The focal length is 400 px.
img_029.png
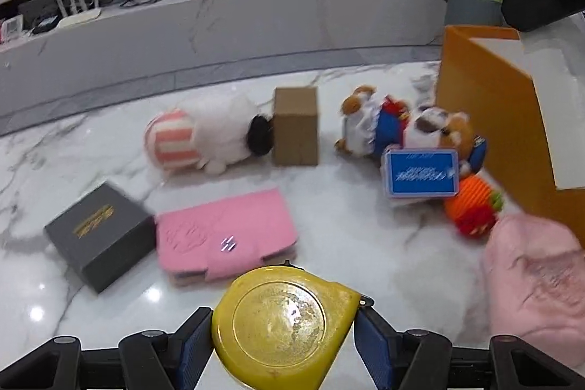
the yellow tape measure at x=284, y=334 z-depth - 12.8cm
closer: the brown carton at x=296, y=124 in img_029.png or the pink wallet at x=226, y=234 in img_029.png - the pink wallet
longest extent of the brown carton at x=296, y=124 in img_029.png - 7.8cm
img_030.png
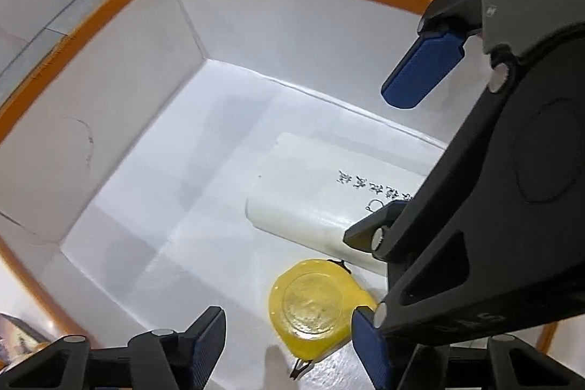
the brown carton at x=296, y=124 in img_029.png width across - 4.0cm
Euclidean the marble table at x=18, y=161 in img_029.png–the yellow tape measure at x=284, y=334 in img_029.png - 46.7cm
